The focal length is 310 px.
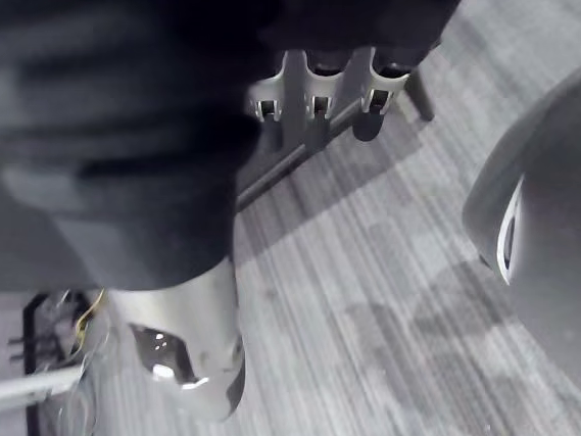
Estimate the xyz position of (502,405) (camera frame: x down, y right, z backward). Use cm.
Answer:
(31.0, 35.0, -51.0)

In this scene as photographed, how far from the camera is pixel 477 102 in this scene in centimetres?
65.2

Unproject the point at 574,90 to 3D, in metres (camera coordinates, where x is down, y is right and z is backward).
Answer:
(-0.073, 0.162, -0.180)

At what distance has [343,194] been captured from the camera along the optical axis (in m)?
0.764

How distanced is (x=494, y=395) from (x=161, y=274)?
0.657 metres

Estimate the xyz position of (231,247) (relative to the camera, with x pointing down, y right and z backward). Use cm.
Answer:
(0.6, -1.3, -6.4)

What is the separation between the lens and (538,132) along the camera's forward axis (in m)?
0.198

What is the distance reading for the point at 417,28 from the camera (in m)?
0.067

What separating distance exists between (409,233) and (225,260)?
0.651 meters

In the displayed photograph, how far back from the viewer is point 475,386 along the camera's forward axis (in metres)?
0.537

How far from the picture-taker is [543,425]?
1.566ft

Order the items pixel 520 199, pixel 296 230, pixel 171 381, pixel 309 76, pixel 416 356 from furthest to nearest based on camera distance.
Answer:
1. pixel 296 230
2. pixel 416 356
3. pixel 520 199
4. pixel 309 76
5. pixel 171 381

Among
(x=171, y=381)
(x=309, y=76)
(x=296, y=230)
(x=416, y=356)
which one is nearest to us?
(x=171, y=381)

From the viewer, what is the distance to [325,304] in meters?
0.721

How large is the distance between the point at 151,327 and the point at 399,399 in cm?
66.9

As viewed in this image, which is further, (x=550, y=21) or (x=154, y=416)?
(x=154, y=416)

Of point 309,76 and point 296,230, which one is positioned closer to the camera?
point 309,76

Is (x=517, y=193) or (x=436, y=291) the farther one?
(x=436, y=291)

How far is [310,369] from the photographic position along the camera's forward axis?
27.62 inches

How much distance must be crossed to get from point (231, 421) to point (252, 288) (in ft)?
1.117

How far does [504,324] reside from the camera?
536 millimetres

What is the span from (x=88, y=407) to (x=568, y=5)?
1812mm

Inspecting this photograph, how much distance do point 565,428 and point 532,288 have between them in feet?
1.528
